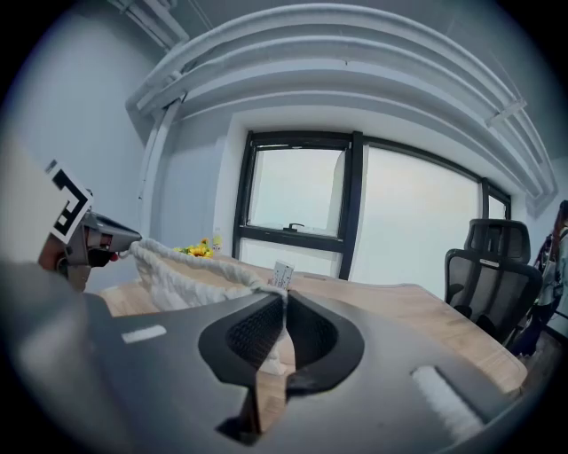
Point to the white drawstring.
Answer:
(264, 285)

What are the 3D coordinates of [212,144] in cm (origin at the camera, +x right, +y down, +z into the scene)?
(-55.2, -60.1, 85.4)

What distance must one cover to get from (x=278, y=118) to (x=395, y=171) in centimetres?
100.6

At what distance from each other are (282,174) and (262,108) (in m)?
0.528

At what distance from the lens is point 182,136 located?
0.957 m

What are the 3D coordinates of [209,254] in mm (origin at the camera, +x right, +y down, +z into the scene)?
(-298, 117, 474)

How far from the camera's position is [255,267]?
2.475 feet

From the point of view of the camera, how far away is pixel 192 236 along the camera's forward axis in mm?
899

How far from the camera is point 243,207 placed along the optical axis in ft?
3.638

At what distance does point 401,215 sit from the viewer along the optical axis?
0.854 meters

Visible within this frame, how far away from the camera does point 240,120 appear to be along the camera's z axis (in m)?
0.887

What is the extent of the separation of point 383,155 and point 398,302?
1043 mm

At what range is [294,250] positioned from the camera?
106.8 centimetres

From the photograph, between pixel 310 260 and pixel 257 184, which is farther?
pixel 257 184

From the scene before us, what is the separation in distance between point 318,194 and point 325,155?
32.7cm

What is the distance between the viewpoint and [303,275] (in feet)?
2.382

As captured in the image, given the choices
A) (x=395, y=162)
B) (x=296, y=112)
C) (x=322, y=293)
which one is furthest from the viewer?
(x=395, y=162)

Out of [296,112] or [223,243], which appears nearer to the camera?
[296,112]
